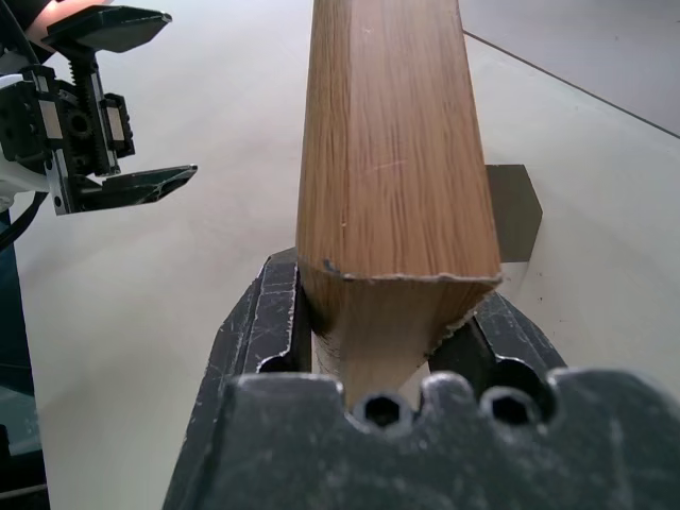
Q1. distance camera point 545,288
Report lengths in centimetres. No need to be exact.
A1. approx. 19 cm

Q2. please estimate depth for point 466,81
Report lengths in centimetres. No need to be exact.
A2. approx. 7 cm

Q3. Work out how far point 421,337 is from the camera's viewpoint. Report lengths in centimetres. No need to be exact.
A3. approx. 7 cm

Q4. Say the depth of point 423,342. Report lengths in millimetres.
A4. approx. 74 mm

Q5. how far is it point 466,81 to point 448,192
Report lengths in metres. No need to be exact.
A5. approx. 0.02 m

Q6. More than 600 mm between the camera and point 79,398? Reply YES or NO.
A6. NO

